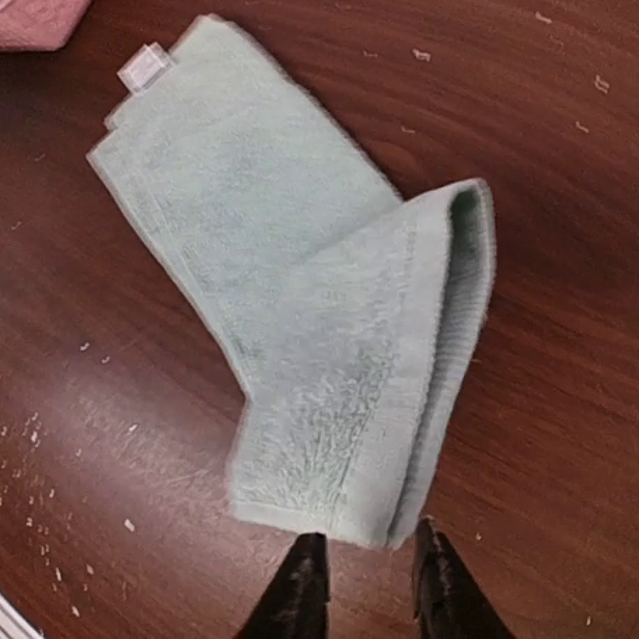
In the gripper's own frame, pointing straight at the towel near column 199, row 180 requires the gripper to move up.
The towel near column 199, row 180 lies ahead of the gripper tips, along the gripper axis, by 22cm.
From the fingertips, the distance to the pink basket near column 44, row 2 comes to 44cm.
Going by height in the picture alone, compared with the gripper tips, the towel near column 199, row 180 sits higher.
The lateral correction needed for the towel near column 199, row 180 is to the left.
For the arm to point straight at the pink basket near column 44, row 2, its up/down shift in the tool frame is 20cm up.
